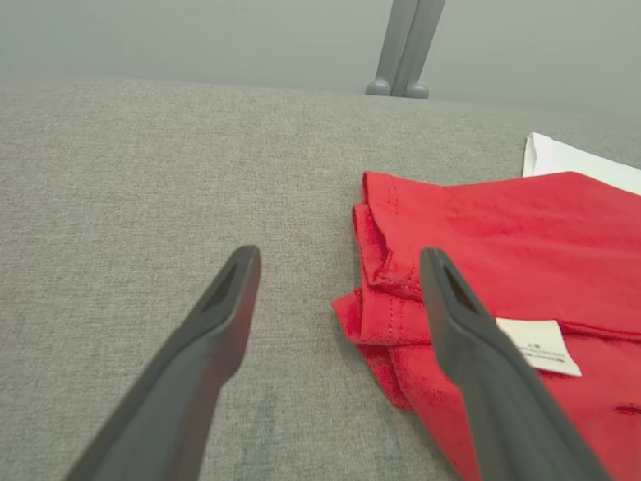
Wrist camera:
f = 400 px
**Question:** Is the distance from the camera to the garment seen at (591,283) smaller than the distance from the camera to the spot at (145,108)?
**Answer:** Yes.

